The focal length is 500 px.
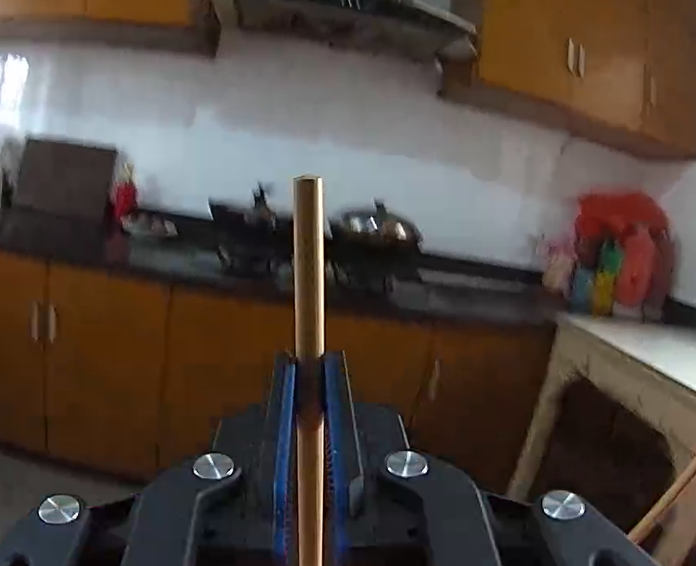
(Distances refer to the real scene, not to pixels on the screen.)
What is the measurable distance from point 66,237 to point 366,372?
1032 mm

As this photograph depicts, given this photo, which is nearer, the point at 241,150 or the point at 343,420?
the point at 343,420

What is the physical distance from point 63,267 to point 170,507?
1.412 metres

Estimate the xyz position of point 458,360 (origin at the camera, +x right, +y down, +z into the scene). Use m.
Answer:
(0.334, 0.235, 1.474)

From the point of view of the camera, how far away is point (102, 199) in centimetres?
169.6

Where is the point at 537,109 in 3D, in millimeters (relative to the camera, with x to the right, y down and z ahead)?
(710, -626, 1687)

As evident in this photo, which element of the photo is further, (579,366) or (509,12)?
(509,12)

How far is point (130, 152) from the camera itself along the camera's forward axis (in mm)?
1749

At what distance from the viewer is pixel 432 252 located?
1.988 m

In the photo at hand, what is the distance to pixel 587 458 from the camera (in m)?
1.273

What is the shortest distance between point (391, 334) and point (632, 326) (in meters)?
0.813

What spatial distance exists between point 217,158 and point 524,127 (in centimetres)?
125.7

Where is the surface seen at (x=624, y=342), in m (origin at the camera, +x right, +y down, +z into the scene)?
(0.753, 0.174, 1.212)

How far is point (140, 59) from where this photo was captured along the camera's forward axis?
1.686m

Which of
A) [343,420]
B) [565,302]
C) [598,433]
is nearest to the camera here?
[343,420]

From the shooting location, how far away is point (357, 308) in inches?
54.91

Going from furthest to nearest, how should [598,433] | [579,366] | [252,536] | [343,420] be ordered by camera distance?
[598,433] → [579,366] → [343,420] → [252,536]

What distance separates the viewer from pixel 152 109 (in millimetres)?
1731

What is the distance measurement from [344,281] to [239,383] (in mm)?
436

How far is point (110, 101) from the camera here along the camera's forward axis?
1700mm

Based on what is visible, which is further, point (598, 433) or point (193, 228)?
point (193, 228)

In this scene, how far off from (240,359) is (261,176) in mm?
769

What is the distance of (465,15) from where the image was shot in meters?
1.610
